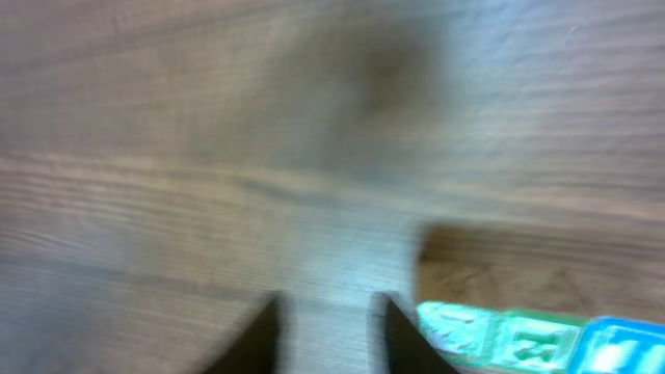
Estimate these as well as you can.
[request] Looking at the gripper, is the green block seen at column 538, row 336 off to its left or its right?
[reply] Right
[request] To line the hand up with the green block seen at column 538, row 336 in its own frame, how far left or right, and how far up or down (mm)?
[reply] 80 millimeters to the right / 34 millimeters down
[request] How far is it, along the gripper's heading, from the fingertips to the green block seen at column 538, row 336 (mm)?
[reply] 21 millimeters
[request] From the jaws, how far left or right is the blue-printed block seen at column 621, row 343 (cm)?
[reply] 10.5 centimeters to the right
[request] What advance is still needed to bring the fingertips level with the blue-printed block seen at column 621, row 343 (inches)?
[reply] 0.6 inches
